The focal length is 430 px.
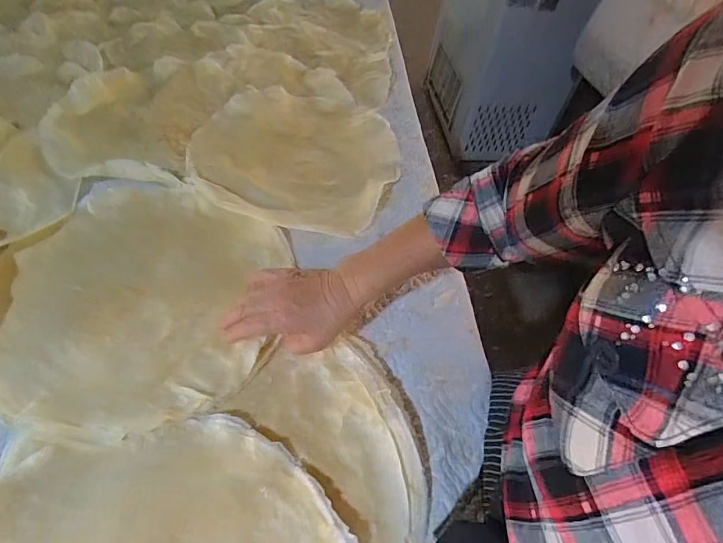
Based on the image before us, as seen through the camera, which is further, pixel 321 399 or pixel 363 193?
pixel 363 193

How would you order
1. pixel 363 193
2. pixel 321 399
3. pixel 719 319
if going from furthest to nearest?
pixel 363 193
pixel 321 399
pixel 719 319

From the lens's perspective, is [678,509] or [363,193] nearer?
[678,509]

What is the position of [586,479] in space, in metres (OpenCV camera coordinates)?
(0.102, 0.095, 0.209)

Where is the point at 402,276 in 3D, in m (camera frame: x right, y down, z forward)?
(0.038, 0.005, 0.430)

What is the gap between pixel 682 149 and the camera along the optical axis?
18.7cm

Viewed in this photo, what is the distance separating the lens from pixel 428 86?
2.257m

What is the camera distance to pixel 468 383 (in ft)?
1.647

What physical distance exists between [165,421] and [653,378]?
0.386 meters

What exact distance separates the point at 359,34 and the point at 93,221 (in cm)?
69.3

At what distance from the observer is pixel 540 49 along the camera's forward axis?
1569 millimetres

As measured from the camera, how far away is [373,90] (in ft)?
2.739

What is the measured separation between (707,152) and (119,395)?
0.474m

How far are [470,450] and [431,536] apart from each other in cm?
9.3

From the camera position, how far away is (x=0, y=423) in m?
0.387

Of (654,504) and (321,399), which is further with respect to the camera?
(321,399)

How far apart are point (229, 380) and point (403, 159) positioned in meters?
0.466

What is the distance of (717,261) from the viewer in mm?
167

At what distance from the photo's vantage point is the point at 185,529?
1.166 feet

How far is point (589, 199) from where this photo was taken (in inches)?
9.47

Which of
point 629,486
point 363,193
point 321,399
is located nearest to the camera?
point 629,486

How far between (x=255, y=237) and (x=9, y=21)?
74.3 cm

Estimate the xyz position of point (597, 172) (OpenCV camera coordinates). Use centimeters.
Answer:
(12.0, -5.1, 23.5)
